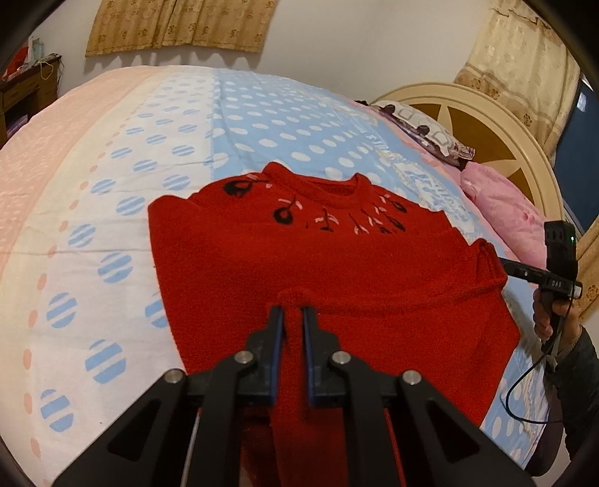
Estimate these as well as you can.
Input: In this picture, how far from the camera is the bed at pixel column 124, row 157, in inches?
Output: Looks like 8.0 inches.
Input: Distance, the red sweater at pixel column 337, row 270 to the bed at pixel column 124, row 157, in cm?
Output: My estimate is 27.4 centimeters.
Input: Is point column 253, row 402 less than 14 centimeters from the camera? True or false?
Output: true
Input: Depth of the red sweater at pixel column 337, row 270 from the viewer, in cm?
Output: 17.1 centimeters from the camera.
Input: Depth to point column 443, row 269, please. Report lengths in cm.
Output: I'd say 22.7 centimeters.
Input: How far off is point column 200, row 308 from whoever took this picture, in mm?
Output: Close to 121 millimeters.
